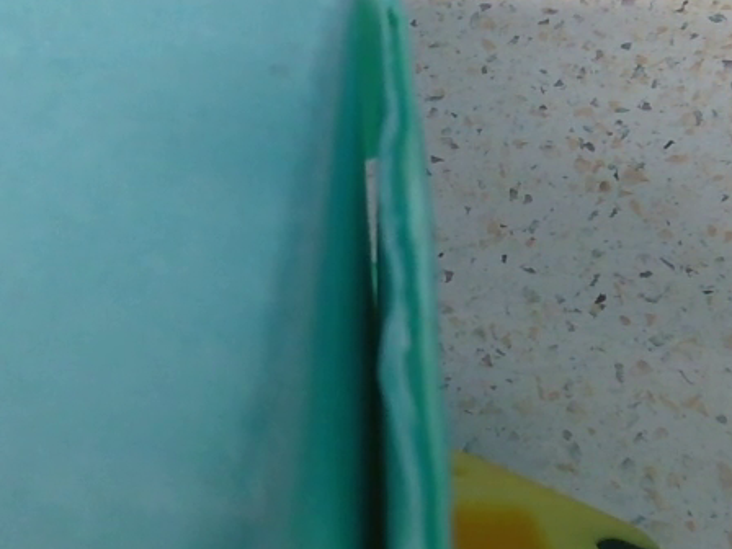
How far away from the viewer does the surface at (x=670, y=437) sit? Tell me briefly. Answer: Relative to the camera, the surface at (x=670, y=437) sits at a depth of 12.1 cm.
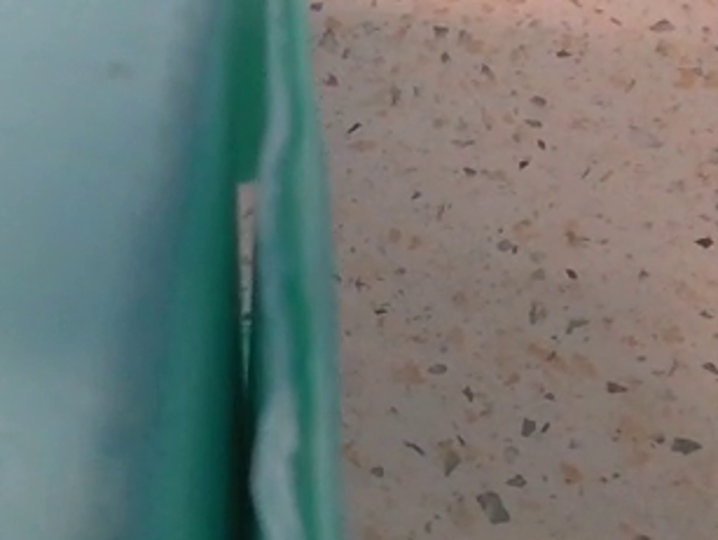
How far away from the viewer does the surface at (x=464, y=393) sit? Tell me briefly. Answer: Relative to the camera, the surface at (x=464, y=393) sits at a depth of 13.6 cm.
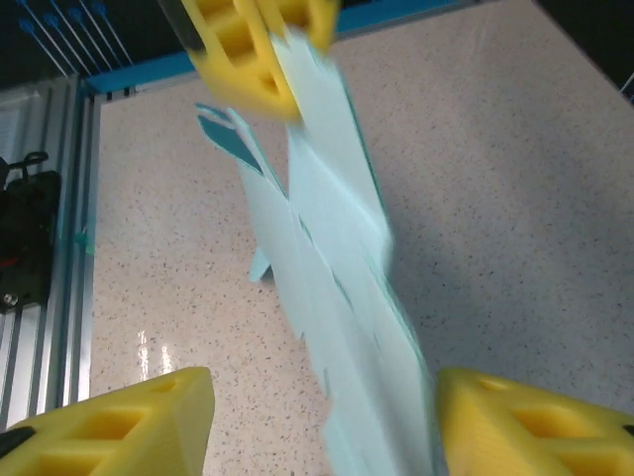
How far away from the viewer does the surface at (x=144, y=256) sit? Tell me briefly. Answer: Relative to the camera, the surface at (x=144, y=256) sits at a depth of 46.1 cm.
